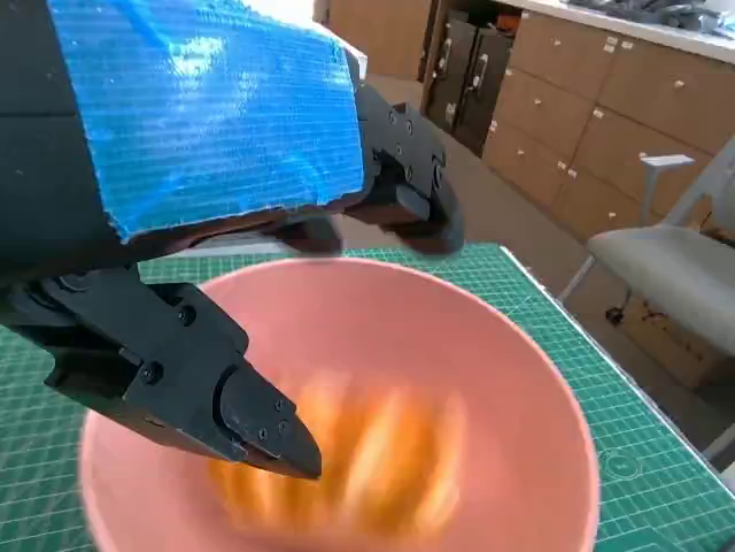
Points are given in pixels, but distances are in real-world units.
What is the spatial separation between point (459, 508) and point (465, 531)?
0.041 feet

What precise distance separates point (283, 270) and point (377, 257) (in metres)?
0.202

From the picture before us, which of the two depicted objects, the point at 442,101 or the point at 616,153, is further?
the point at 442,101

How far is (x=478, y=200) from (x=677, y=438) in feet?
6.846

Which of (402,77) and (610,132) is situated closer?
(610,132)

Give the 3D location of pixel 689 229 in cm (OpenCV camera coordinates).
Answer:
(95.6, -14.6, 131.8)

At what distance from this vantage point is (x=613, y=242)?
119.4 cm

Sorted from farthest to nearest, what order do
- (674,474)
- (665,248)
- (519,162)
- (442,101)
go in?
(442,101), (519,162), (665,248), (674,474)

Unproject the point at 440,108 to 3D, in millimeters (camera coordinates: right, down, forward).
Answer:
(507, -1160, 3067)

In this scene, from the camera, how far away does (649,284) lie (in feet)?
3.648

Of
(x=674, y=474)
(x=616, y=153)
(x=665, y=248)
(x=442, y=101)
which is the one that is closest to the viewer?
(x=674, y=474)

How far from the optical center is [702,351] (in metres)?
1.425

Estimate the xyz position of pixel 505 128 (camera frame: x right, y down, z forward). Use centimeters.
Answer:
(76.6, -82.4, 245.9)

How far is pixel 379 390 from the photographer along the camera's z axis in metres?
0.263

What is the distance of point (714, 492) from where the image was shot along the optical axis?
0.276m

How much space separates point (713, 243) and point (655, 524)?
132.5 centimetres

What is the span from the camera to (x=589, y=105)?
6.462 feet

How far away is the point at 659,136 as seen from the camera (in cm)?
170.5

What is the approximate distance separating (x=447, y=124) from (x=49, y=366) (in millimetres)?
3035

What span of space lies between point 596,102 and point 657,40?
307 millimetres

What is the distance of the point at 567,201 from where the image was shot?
2.131 meters

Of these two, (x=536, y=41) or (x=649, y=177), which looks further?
(x=536, y=41)

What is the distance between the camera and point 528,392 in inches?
8.69
